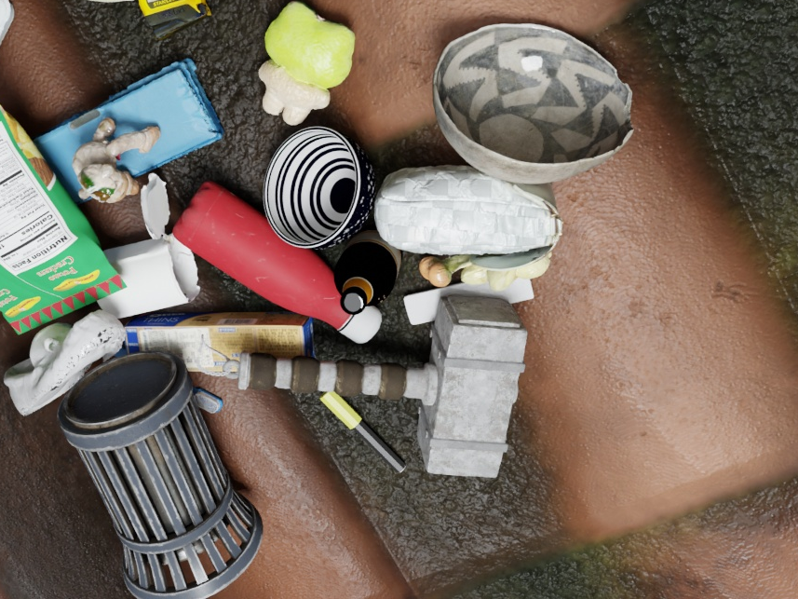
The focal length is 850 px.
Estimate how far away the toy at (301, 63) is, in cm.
85.1
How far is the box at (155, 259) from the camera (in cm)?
91.6
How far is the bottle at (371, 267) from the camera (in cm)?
82.3
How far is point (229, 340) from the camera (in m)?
0.918
